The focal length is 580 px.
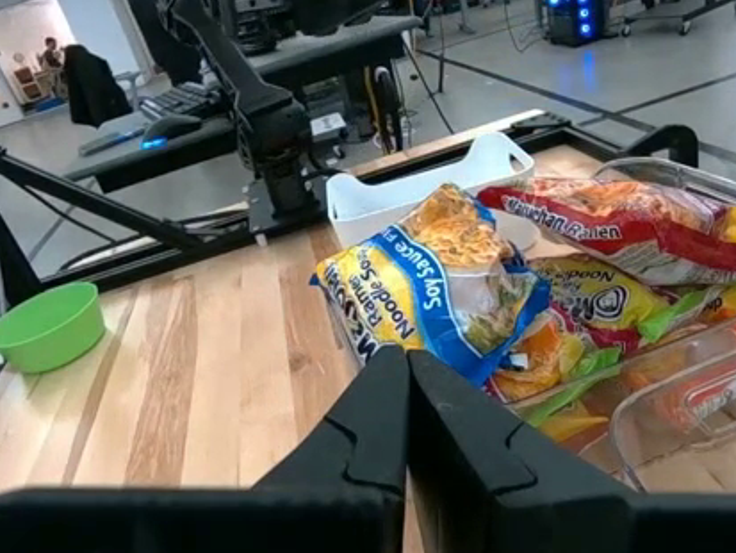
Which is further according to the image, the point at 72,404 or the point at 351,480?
the point at 72,404

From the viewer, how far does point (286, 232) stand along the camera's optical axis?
29.22 inches

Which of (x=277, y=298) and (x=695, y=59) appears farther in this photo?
(x=695, y=59)

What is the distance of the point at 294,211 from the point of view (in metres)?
0.746

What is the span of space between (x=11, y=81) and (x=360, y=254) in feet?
17.963

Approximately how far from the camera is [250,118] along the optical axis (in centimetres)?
66.8

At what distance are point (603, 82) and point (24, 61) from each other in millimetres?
4485

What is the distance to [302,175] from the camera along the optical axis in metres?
0.750

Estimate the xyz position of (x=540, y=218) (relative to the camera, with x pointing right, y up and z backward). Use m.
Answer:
(0.097, 0.032, -0.327)

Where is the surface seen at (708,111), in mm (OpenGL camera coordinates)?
(1749, 847, -2996)

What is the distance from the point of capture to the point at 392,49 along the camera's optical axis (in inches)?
47.69

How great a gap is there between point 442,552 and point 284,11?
465mm

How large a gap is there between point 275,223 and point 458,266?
476 mm

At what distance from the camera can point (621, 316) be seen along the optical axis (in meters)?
0.306

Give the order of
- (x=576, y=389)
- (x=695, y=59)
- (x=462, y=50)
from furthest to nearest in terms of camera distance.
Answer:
1. (x=462, y=50)
2. (x=695, y=59)
3. (x=576, y=389)

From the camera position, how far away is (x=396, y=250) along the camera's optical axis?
1.034 feet

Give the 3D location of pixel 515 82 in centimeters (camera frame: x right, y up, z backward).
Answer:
(109.1, 142.9, -429.4)

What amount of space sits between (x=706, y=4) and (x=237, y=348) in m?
5.123

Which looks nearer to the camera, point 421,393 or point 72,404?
point 421,393

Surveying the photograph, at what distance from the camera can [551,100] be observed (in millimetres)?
3769

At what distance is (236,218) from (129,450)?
1.292 ft

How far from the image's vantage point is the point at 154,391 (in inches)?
20.16

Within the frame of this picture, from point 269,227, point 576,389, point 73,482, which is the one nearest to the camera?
point 576,389
